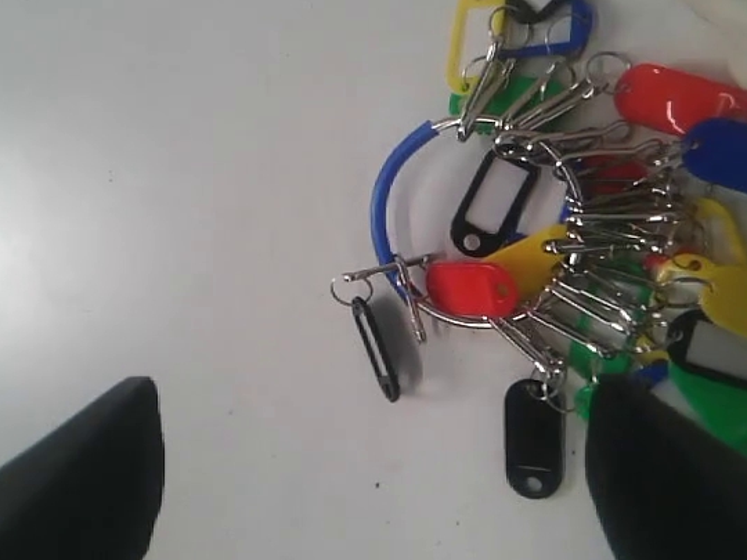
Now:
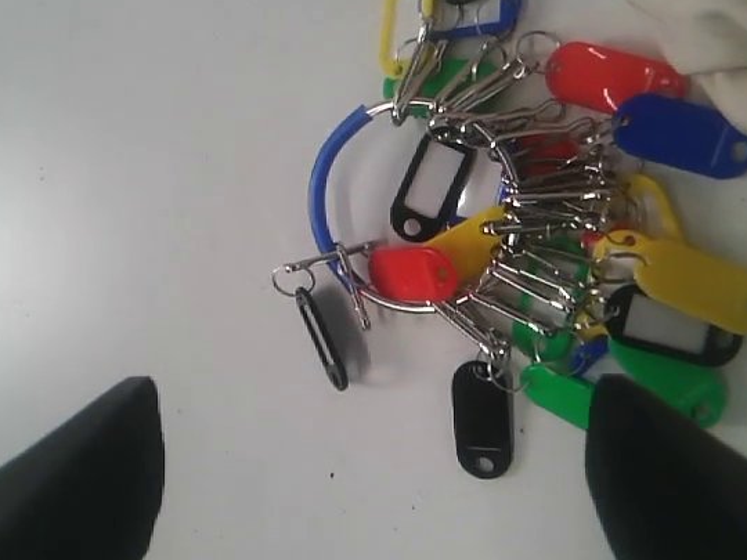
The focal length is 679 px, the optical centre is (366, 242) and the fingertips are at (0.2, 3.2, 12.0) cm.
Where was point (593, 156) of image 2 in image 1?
[661, 179]
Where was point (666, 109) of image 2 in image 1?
[737, 134]
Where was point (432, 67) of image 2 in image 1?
[499, 84]
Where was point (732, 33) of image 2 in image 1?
out of view
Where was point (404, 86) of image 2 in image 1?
[471, 103]
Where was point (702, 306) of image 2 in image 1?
out of view
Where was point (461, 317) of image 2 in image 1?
[517, 334]
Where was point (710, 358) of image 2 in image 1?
out of view
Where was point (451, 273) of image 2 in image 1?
[510, 289]
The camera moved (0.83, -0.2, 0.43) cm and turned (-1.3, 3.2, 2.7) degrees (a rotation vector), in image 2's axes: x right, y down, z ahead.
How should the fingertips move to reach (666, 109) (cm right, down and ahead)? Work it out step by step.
In image 1: (737, 134)
Lens distortion: small
Corrected for the turn = (737, 134) rotated by (1.3, -3.2, -2.7) degrees = (685, 105)
Parallax in x = 685 - 666 = 19 px
Pixels from centre = 685 - 366 = 319 px
Depth = (focal length * move right - pixels from centre * move ahead) / parallax = (679 * 0.83 - 319 * 0.43) / 19 = (563.57 - 137.17) / 19 = 426.4 / 19 = 22.4 cm
Right of the camera = (x - centre x) * depth / focal length = (666 - 366) * 22.4 / 679 = 9.9 cm
Down from the camera = (y - centre y) * depth / focal length = (109 - 242) * 22.4 / 679 = -4.4 cm
From the fingertips = (right, down, depth) - fingertips = (9.9, -4.4, 22.4) - (0.2, 3.2, 12.0) = (9.7, -7.6, 10.4) cm
If I closed now, would that point be between the fingertips? no
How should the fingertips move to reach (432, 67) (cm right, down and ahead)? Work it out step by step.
In image 1: (499, 84)
Lens distortion: small
Corrected for the turn = (499, 84) rotated by (1.3, -3.2, -2.7) degrees = (453, 64)
Parallax in x = 453 - 432 = 21 px
Pixels from centre = 453 - 366 = 87 px
Depth = (focal length * move right - pixels from centre * move ahead) / parallax = (679 * 0.83 - 87 * 0.43) / 21 = (563.57 - 37.41) / 21 = 526.16 / 21 = 25.1 cm
Right of the camera = (x - centre x) * depth / focal length = (432 - 366) * 25.1 / 679 = 2.4 cm
Down from the camera = (y - centre y) * depth / focal length = (67 - 242) * 25.1 / 679 = -6.5 cm
From the fingertips = (right, down, depth) - fingertips = (2.4, -6.5, 25.1) - (0.2, 3.2, 12.0) = (2.2, -9.7, 13.1) cm
If I closed now, would that point be between the fingertips? no
